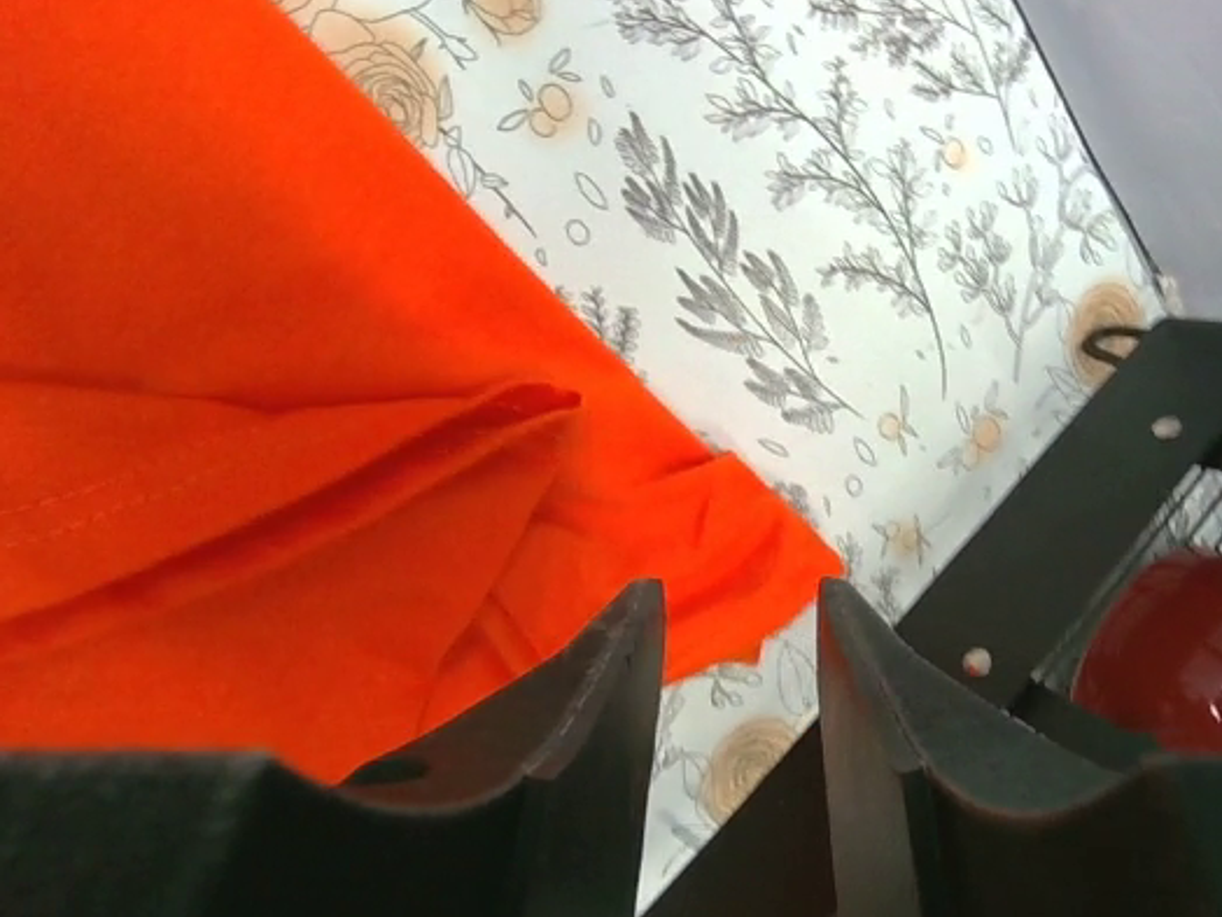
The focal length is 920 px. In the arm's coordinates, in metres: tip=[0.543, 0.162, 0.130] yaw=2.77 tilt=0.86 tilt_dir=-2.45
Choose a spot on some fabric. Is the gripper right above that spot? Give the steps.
Fabric: pixel (329, 472)
Spot straight below the gripper: (555, 508)
Offset right in the picture ≈ -0.052 m
Offset up in the picture ≈ 0.013 m
Picture right, in the arm's axes = (cos(yaw), sin(yaw)) = (cos(2.77), sin(2.77)) = (-0.932, 0.363)
Picture up, in the arm's axes = (-sin(yaw), cos(yaw)) = (-0.363, -0.932)
Move = offset right × picture right + offset up × picture up = -0.052 × (-0.932, 0.363) + 0.013 × (-0.363, -0.932) = (0.044, -0.031) m
Target = tip + move = (0.543, 0.162) + (0.044, -0.031) = (0.587, 0.131) m
Distance to move = √(0.044² + (-0.031)²) = 0.054 m
Lined up (within 0.02 m)? 0.054 ≥ 0.02, so no
